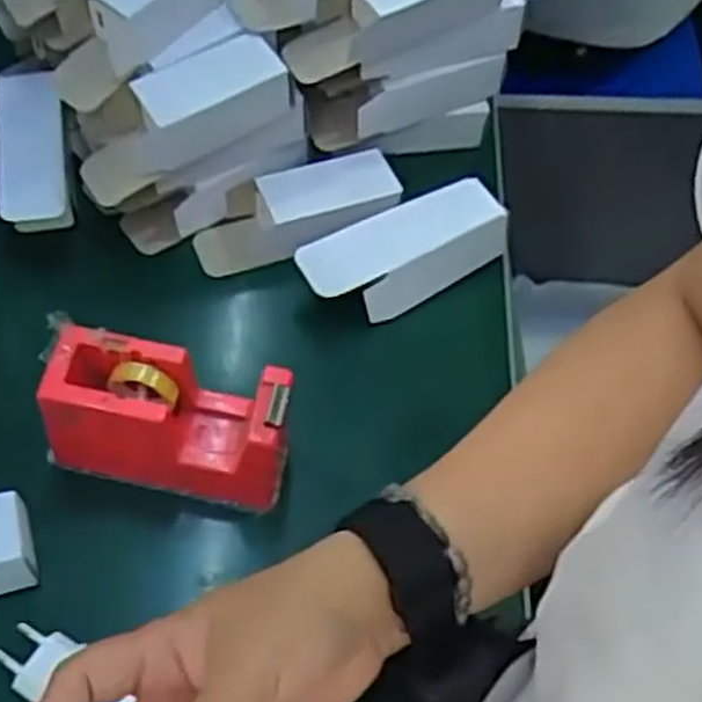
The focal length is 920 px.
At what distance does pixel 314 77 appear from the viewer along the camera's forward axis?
594mm

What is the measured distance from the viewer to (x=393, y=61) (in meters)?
0.615

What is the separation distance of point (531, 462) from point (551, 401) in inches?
1.06

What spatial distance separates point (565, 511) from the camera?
35.3 cm

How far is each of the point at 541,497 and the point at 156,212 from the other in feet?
1.173

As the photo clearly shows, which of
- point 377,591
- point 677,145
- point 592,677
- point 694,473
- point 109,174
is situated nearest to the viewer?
point 694,473

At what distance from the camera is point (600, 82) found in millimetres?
1187

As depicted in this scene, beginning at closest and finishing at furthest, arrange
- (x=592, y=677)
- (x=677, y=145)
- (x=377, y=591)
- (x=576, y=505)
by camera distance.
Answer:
(x=592, y=677) < (x=377, y=591) < (x=576, y=505) < (x=677, y=145)

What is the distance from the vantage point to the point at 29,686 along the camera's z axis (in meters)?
0.430

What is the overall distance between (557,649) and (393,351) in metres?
0.335

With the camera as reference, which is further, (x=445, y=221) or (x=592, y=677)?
(x=445, y=221)

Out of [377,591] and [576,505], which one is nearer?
[377,591]

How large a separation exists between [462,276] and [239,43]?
20.2cm

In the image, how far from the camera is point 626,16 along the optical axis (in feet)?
3.687

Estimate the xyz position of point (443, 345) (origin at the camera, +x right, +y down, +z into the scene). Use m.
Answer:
(0.057, -0.001, 0.608)

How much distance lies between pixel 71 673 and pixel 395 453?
0.318 meters

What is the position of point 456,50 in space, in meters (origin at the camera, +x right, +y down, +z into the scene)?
(0.064, -0.189, 0.630)

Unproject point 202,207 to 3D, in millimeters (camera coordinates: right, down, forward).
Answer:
(-102, -94, 625)

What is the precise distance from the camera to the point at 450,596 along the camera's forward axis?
33.4 cm

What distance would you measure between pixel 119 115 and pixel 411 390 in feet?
0.812

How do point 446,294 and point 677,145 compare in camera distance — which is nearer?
point 446,294

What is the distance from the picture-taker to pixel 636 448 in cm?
35.0

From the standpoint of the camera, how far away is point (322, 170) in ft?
2.027
